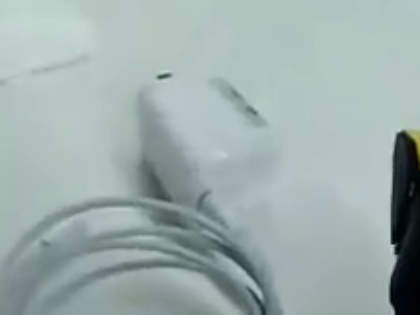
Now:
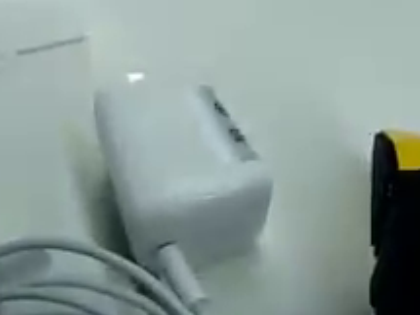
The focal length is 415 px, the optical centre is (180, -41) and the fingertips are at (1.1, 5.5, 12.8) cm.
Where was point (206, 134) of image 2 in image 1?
[224, 113]
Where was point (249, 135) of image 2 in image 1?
[259, 111]
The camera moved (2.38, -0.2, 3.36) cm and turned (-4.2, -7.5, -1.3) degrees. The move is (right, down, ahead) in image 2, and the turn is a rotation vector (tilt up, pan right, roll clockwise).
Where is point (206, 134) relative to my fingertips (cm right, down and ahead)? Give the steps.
Same point in image 1: (224, 113)
Lens distortion: large, but it mostly cancels out here
Without the rotation = (224, 113) rotated by (4.2, 7.5, 1.3) degrees = (275, 84)
Shift in x = 275 - 206 = 69 px
Pixels from centre = 275 - 180 = 95 px
Depth = (focal length · move right - pixels from centre · move ahead) / shift = (415 · 2.38 - 95 · 3.36) / 69 = (987.7 - 319.2) / 69 = 668.5 / 69 = 9.7 cm
Right of the camera ≈ 0.6 cm
Down from the camera ≈ 4.4 cm
Offset = (right, down, depth) - fingertips = (0.6, 4.4, 9.7) - (1.1, 5.5, 12.8) = (-0.5, -1.1, -3.1) cm
Is that point where the fingertips would close? maybe
